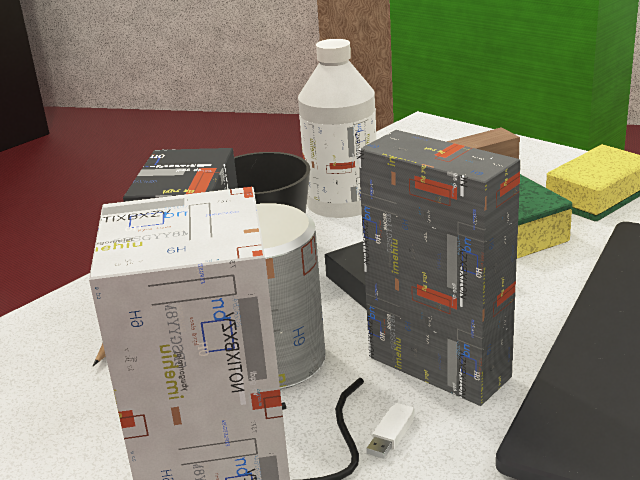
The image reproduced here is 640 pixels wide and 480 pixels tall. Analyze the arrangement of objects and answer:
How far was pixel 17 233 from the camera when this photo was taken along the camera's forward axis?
2.99m

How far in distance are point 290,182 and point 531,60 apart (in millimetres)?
1179

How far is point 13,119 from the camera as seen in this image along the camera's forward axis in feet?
11.98

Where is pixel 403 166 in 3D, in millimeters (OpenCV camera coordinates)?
(51, -44, 546)

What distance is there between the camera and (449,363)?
58.9cm

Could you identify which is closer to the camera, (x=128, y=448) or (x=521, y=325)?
(x=128, y=448)

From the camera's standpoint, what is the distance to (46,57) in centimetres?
399.9

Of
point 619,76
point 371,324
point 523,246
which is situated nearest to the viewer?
point 371,324

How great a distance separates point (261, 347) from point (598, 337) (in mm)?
317

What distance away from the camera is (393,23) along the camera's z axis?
2.04 m

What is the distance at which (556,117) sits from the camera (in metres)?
1.84

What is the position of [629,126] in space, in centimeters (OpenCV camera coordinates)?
(117.8, -43.2, 343.7)

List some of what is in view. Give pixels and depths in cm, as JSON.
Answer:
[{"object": "sponge", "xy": [597, 181], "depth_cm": 79.4}, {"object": "USB stick", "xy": [390, 430], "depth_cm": 56.0}]

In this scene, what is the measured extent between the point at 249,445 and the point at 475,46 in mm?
1615

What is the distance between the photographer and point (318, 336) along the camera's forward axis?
0.62 meters

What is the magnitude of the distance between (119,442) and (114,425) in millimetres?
19

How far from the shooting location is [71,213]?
3.10m

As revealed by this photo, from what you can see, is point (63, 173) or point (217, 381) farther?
point (63, 173)
